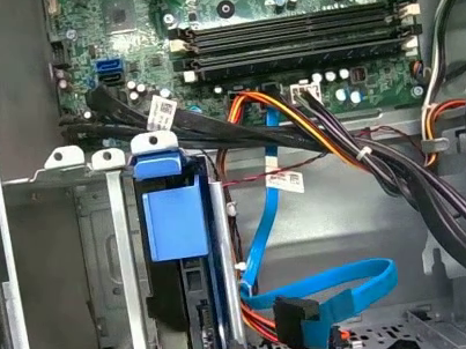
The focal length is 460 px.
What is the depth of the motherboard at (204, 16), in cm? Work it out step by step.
Physical span ≈ 24.2 cm
Endpoints: (46, 16), (415, 16)
Span in the image = 415 - 46 = 369 px
Depth = focal length · physical span / span in the image = 460 · 24.2 / 369 = 30.2 cm
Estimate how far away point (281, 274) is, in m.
0.33
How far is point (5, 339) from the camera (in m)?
0.16
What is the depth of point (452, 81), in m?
0.31
